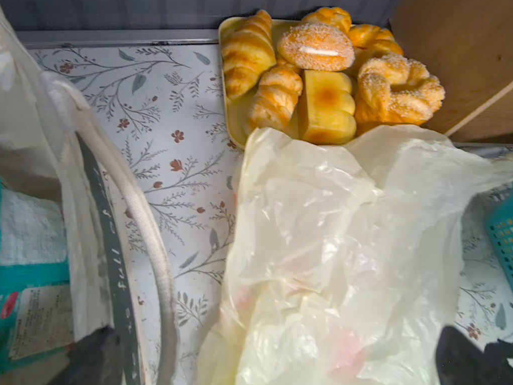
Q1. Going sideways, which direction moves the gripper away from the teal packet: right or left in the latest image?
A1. right

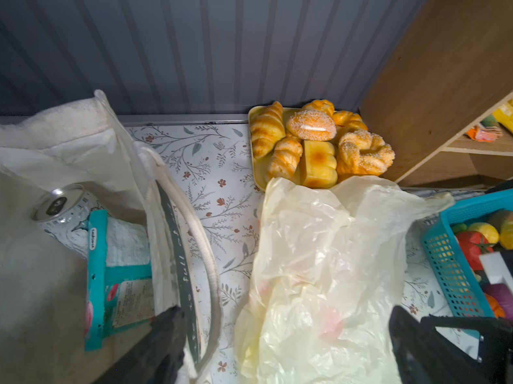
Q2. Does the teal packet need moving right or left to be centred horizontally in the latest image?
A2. right

